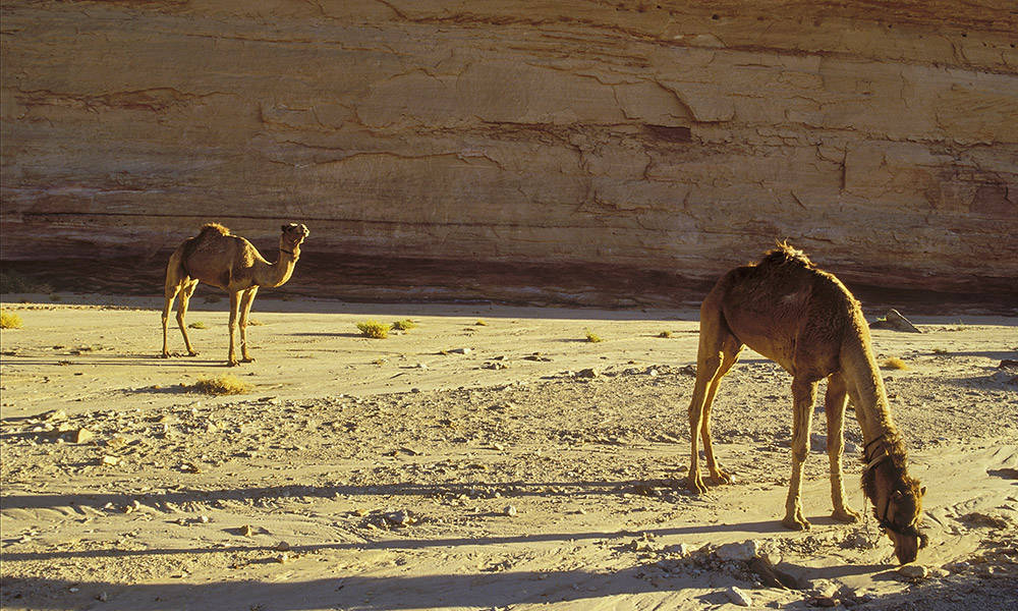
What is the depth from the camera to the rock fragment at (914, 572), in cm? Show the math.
Opposite edges: (898, 569), (929, 574)
Physical size across the line of sight ≈ 20.1 cm
Apparent size = √((929 − 898)² + (574 − 569)²) = 31 px
Focal length ≈ 810 px
Distance from the camera = focal length × physical size ÷ apparent size = 810 × 20.1 ÷ 31 = 525.2 cm
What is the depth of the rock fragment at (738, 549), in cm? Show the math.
Opposite edges: (716, 556), (760, 548)
Physical size across the line of sight ≈ 28.9 cm
Apparent size = √((760 − 716)² + (556 − 548)²) = 45 px
Distance from the camera = focal length × physical size ÷ apparent size = 810 × 28.9 ÷ 45 = 520.2 cm
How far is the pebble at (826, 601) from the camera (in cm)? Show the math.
Opposite edges: (809, 600), (841, 603)
Physical size across the line of sight ≈ 18.9 cm
Apparent size = √((841 − 809)² + (603 − 600)²) = 32 px
Distance from the camera = focal length × physical size ÷ apparent size = 810 × 18.9 ÷ 32 = 478.4 cm
